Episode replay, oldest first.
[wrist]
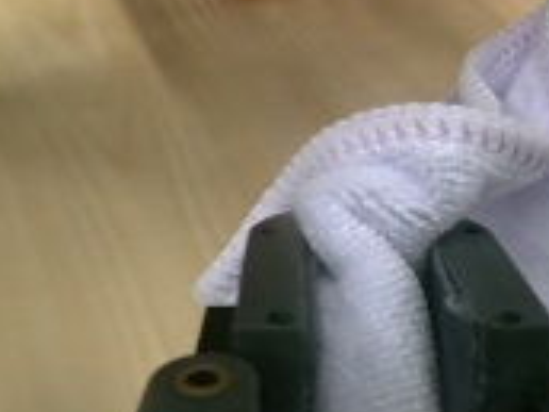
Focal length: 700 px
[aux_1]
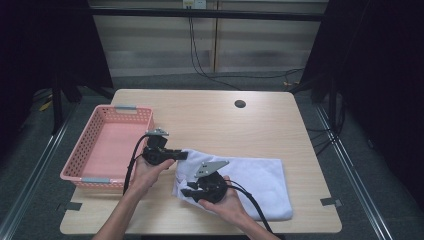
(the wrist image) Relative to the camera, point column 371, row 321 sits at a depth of 0.087 m.
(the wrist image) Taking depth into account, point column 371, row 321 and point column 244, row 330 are 0.019 m apart.
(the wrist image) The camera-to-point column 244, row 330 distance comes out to 0.076 m.
